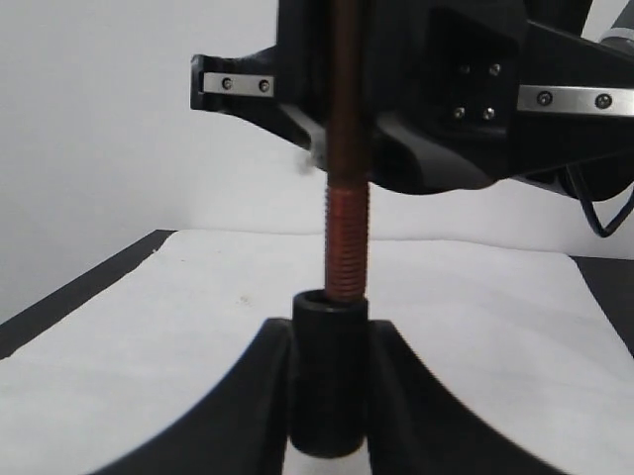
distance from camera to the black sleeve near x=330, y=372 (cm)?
Measured from the camera, the black sleeve near x=330, y=372 is 10.3 cm away.
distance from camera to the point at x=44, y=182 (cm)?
Measured from the camera, the point at x=44, y=182 is 80.2 cm away.
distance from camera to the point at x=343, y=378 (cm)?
Measured from the camera, the point at x=343, y=378 is 10.4 cm away.
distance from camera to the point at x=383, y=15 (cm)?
Measured from the camera, the point at x=383, y=15 is 8.3 cm away.
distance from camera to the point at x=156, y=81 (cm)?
Measured from the camera, the point at x=156, y=81 is 70.5 cm away.
